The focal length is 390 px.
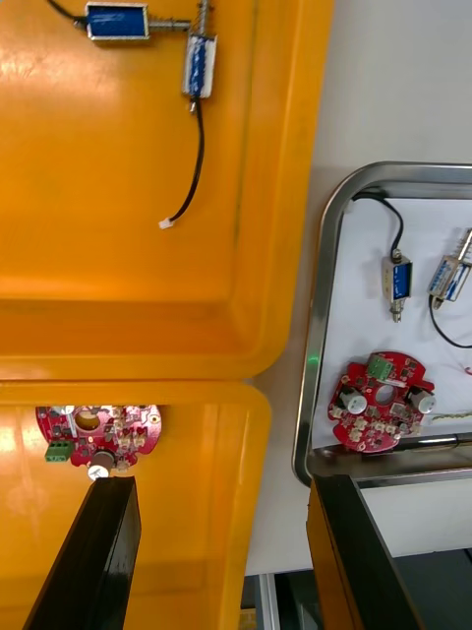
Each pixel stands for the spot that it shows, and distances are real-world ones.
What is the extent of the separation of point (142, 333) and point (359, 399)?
0.172 m

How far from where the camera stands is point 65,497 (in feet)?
1.036

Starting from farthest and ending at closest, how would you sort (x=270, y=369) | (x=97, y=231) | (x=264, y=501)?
(x=264, y=501) → (x=270, y=369) → (x=97, y=231)

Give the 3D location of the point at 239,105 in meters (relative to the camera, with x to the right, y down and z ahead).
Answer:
(0.008, -0.117, 0.226)

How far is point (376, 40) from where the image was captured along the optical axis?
225 mm

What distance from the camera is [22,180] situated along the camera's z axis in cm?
22.4

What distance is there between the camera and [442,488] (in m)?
0.387

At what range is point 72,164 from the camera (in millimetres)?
225

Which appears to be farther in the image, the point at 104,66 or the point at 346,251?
the point at 346,251

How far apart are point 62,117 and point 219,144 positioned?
0.090m

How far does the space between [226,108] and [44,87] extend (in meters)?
0.101

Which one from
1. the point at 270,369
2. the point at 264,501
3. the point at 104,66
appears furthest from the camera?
the point at 264,501

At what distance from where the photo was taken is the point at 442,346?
313 millimetres

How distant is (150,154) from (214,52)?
0.064 meters

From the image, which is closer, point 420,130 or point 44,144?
point 44,144

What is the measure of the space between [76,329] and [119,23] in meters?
0.162

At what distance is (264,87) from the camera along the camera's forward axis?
0.660 feet

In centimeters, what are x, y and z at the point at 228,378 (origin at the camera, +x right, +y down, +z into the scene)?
(0.1, 4.1, 21.9)

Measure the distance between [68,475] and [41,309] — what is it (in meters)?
0.150

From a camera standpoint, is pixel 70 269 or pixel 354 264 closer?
pixel 70 269

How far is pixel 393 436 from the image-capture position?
324 mm

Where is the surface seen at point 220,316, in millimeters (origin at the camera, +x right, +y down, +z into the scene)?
(-4, 7, 255)

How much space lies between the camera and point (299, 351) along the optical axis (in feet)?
0.972
